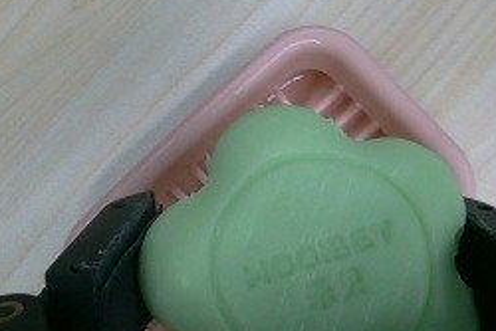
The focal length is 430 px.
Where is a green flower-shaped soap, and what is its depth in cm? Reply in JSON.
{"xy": [300, 278], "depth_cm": 7.4}
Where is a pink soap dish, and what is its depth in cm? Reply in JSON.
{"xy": [314, 70], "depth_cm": 15.2}
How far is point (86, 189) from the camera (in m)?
0.165
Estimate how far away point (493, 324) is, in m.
0.078
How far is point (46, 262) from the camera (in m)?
0.164
